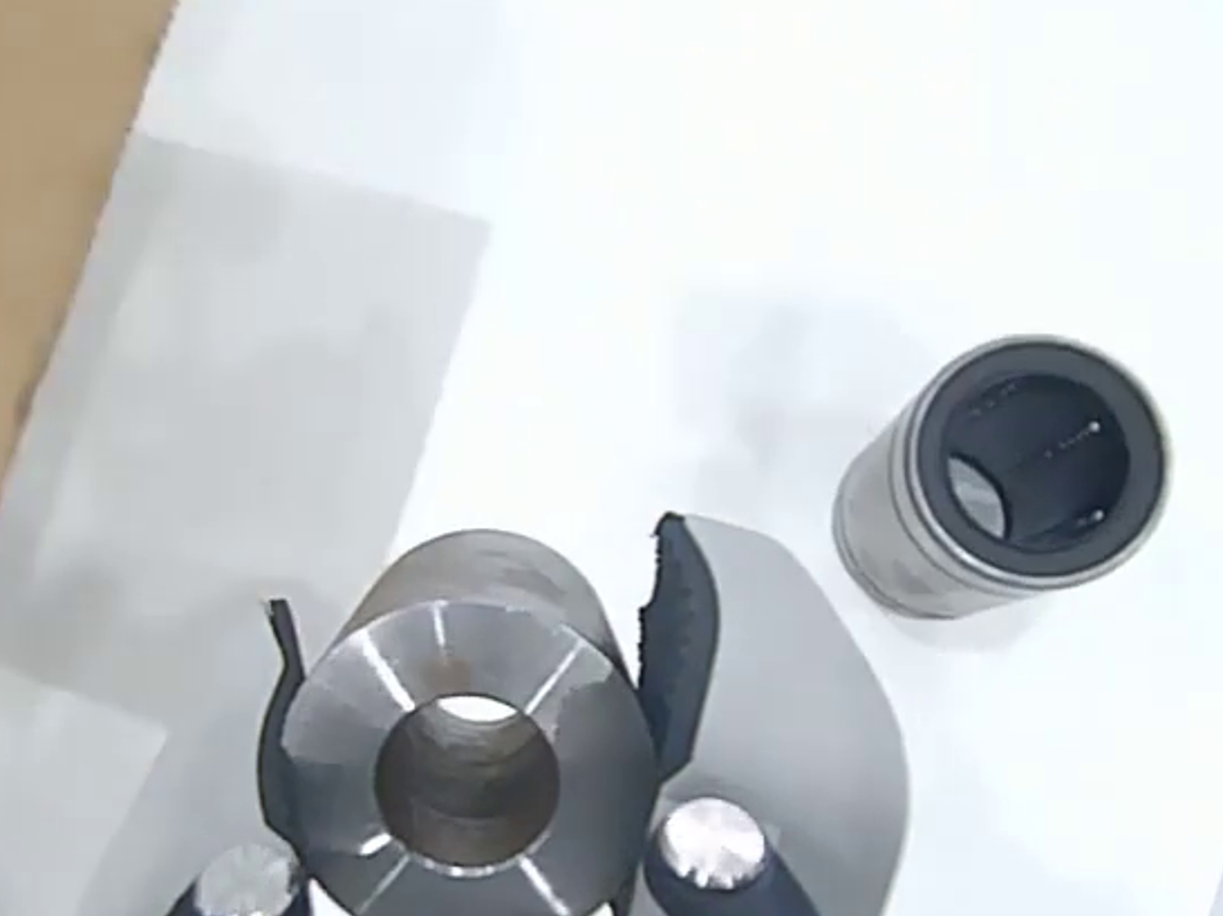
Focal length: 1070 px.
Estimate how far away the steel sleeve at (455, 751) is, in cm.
9.9
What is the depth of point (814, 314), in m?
0.284
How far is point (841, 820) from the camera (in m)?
0.087
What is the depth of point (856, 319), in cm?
28.2
